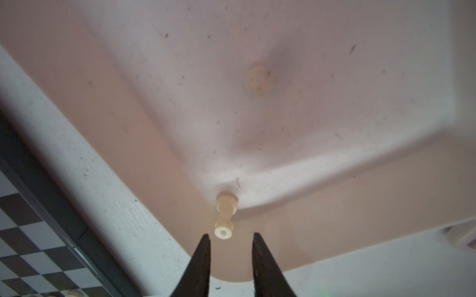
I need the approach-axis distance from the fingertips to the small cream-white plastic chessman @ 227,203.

Roughly 3.6 centimeters.

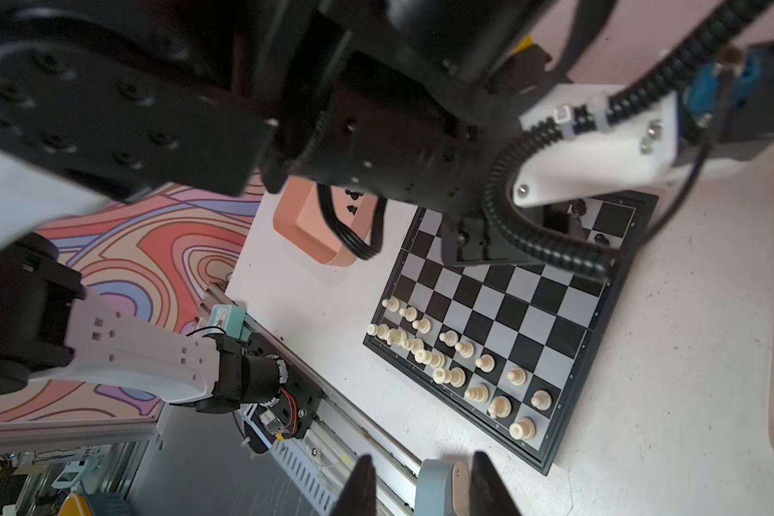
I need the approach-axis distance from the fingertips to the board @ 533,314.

Roughly 23.5 centimeters.

